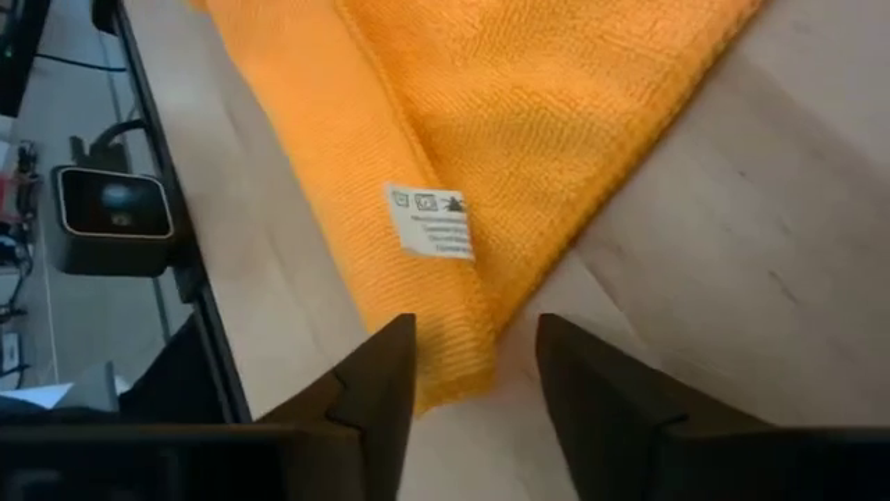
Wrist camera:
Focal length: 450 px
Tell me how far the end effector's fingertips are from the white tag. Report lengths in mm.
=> 34 millimeters.
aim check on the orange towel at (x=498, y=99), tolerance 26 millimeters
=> No.
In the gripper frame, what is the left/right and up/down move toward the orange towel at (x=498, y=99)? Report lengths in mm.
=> Right 3 millimeters and up 52 millimeters.
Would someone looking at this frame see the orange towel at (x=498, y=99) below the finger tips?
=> No.
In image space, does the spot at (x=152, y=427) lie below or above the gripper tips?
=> Below.
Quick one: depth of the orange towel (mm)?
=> 113 millimeters.
